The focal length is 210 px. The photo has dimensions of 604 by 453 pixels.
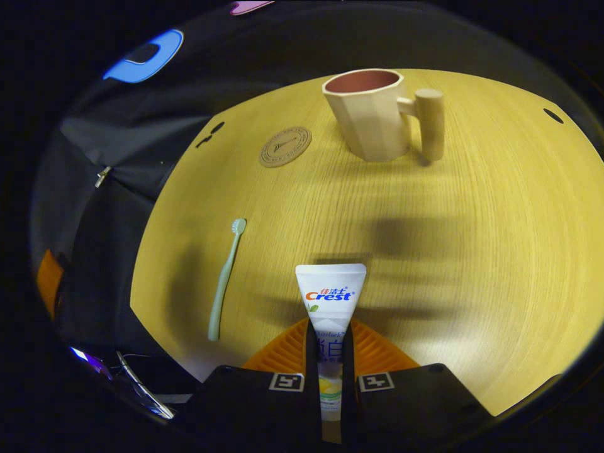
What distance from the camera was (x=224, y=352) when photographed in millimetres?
195

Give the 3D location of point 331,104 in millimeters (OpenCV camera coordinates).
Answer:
(23, -129, 153)

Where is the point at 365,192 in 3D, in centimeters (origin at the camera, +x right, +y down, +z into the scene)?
(6.5, -4.0, 19.7)

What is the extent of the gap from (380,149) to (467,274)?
16.1 centimetres

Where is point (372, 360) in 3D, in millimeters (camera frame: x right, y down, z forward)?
(33, 77, 76)

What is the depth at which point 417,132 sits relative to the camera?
196 mm

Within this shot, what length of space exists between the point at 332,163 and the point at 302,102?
0.24 m

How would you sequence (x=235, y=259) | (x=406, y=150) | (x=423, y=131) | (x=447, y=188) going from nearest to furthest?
(x=423, y=131) < (x=447, y=188) < (x=406, y=150) < (x=235, y=259)

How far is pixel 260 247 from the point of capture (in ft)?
0.76

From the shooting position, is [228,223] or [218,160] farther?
[218,160]

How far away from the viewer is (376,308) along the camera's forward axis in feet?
0.48

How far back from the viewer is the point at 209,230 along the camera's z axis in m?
0.29

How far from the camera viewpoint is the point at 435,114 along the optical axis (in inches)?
4.03

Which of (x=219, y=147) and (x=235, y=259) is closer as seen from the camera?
(x=235, y=259)

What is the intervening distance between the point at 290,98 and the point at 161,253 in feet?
1.58

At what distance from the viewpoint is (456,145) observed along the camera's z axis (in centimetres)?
16.6

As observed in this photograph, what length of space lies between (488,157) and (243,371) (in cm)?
29.7

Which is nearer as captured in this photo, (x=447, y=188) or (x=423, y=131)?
(x=423, y=131)

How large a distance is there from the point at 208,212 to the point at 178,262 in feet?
0.38

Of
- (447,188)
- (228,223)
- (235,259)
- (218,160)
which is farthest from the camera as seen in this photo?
(218,160)

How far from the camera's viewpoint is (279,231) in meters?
0.23

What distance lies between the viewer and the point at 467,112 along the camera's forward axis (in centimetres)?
17.2

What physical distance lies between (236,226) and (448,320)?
26.2cm
